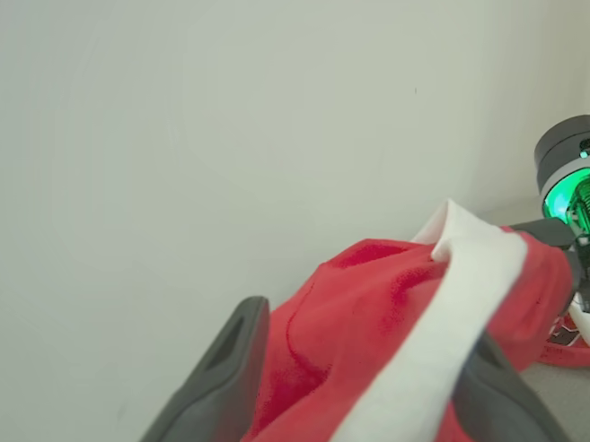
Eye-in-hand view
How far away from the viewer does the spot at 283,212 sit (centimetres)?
Somewhere near 65.2 cm.
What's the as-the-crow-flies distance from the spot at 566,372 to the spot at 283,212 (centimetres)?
approx 41.7 cm
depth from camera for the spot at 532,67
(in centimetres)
Somewhere near 99.7 cm.
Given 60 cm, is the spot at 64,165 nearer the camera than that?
yes
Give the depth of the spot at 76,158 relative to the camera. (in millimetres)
The camera is 465 mm from the spot at 76,158.
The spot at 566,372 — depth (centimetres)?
Around 40.1 cm.
